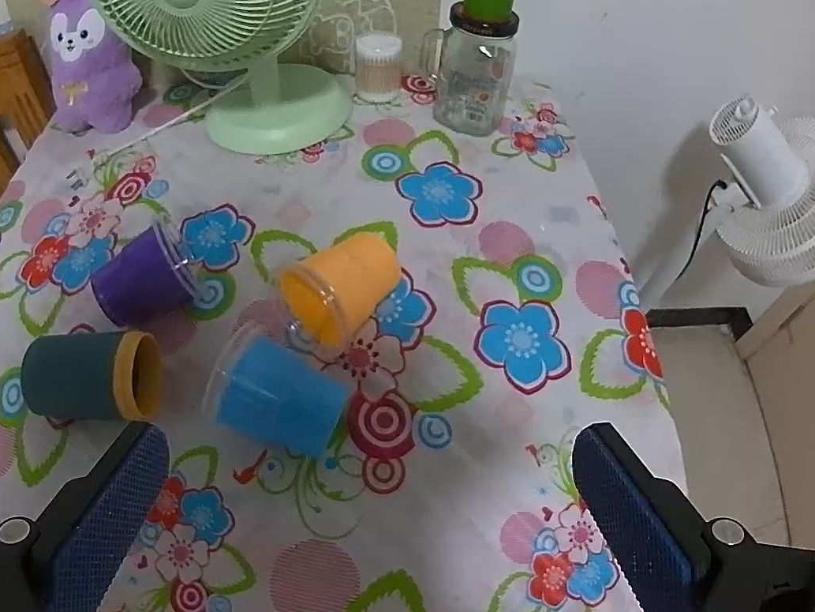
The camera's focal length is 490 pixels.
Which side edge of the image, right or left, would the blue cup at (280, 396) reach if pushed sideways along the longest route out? right
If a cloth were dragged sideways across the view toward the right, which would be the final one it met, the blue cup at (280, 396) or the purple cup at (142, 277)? the blue cup
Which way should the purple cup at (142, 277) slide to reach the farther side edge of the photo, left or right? right
